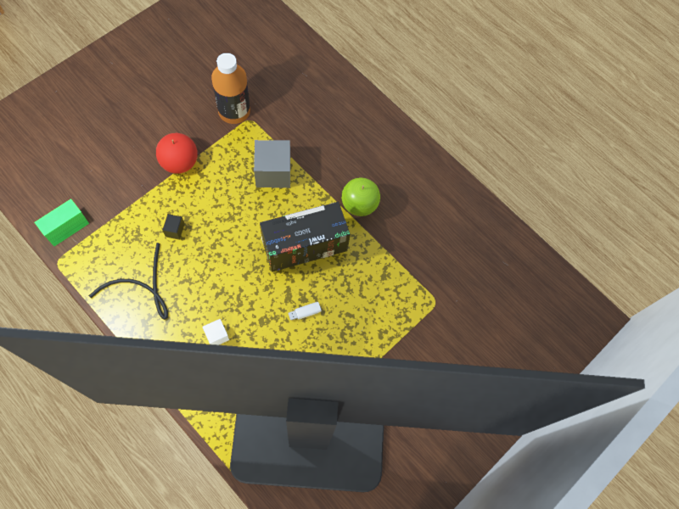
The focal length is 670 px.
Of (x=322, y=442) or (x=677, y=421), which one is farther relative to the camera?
(x=677, y=421)

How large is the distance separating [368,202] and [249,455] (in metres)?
0.43

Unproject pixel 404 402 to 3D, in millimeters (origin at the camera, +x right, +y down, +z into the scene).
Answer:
(70, 159, 719)

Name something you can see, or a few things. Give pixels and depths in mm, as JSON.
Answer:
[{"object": "bottle", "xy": [231, 90], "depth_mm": 1094}, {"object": "box", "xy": [305, 236], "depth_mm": 1034}, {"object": "block", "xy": [272, 164], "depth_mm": 1092}]

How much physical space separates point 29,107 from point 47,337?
75.6 cm

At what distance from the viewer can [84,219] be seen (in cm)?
107.9

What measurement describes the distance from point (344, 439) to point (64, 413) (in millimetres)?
1210

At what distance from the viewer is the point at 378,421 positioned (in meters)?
0.86

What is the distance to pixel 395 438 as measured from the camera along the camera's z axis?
99.9cm

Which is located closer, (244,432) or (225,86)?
(244,432)

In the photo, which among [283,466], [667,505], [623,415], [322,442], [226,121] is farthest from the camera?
[667,505]

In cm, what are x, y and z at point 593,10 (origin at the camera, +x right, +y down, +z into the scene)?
(96.6, -92.8, 254.4)

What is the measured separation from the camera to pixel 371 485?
3.156 feet

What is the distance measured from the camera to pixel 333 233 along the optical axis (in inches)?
40.88

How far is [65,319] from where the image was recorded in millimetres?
1988

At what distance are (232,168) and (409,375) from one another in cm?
66.2

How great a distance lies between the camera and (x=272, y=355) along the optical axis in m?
0.56

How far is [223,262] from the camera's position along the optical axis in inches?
42.73
